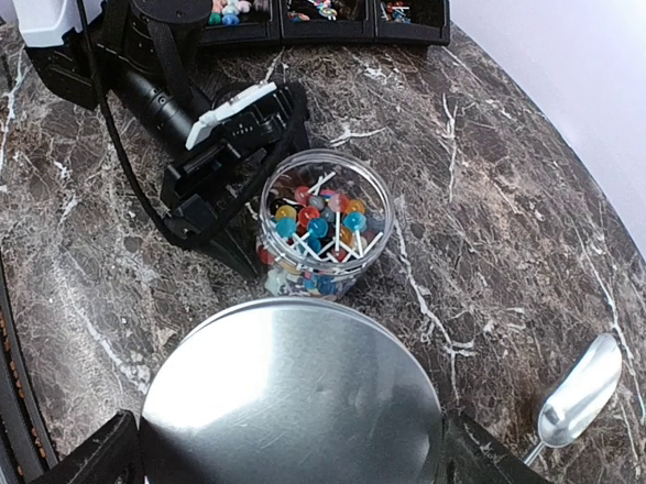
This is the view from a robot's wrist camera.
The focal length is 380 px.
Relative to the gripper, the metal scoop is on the right.
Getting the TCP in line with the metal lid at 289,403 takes 0.0 centimeters to the right and 1.3 centimeters up.
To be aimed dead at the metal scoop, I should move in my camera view down.
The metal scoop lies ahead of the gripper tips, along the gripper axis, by 9.7 centimeters.
